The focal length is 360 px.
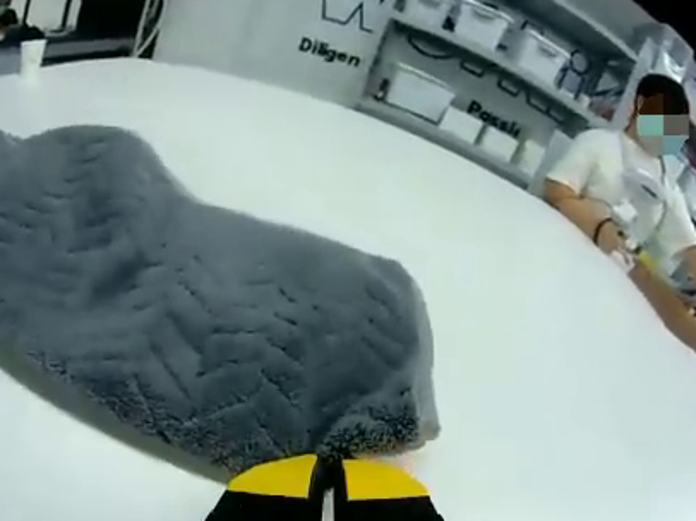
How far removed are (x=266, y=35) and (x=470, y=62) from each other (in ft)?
4.836

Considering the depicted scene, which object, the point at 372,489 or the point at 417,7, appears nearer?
the point at 372,489

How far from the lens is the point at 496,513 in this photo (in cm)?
12.0

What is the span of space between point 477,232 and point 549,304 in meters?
0.132

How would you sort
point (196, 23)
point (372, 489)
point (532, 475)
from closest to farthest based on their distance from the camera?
point (372, 489), point (532, 475), point (196, 23)

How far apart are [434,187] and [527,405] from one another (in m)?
0.392

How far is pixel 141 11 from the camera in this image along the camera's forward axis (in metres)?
2.250

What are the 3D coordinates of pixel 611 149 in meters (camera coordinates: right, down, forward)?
(0.858, -0.374, 0.910)

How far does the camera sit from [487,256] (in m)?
0.370

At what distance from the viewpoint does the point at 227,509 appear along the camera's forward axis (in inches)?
2.68

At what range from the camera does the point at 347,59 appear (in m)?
2.345

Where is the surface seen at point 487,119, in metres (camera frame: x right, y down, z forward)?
(1.039, -1.049, 2.395)

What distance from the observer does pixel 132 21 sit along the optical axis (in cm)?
229.8

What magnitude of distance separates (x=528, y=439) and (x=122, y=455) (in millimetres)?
195

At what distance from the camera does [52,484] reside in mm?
69

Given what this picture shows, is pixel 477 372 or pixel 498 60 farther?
pixel 498 60

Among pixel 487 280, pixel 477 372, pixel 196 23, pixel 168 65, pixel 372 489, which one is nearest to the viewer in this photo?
pixel 372 489

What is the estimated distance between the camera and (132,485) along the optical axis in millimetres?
83

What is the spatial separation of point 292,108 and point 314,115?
0.162 ft

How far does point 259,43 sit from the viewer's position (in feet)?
7.510

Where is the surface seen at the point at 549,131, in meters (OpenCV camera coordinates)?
(1.545, -1.006, 2.340)

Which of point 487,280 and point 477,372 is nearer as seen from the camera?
point 477,372

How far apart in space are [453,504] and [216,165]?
1.067 feet
